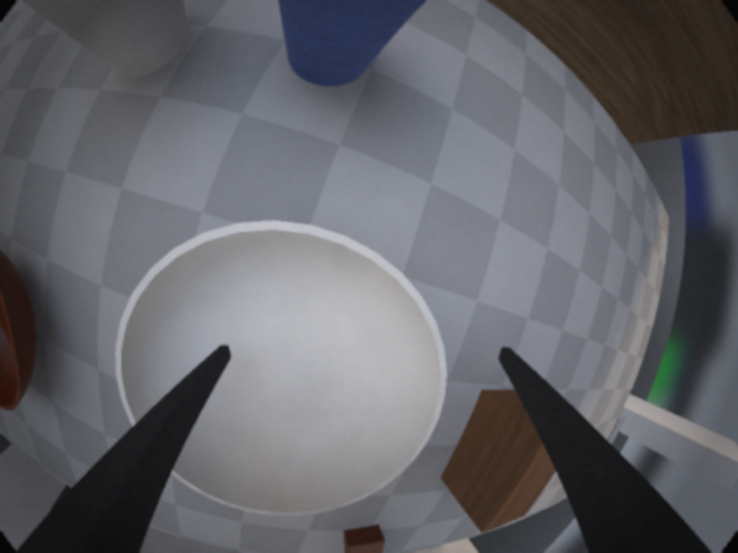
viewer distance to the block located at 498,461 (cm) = 13.7
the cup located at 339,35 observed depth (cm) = 7.6
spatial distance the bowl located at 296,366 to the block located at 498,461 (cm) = 14.0
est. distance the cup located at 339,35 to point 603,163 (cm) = 27.8
